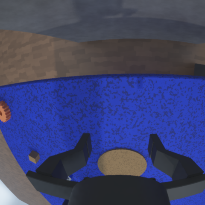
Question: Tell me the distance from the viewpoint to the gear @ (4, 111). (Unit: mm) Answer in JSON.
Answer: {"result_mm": 228}

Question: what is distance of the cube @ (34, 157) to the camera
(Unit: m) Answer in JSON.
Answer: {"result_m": 0.260}

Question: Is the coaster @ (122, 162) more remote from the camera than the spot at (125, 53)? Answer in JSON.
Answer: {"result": false}

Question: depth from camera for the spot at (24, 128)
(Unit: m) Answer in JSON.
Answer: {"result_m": 0.252}

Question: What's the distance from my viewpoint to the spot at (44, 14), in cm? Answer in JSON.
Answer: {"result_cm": 26.5}

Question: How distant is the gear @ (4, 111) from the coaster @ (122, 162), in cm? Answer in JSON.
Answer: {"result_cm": 28.7}

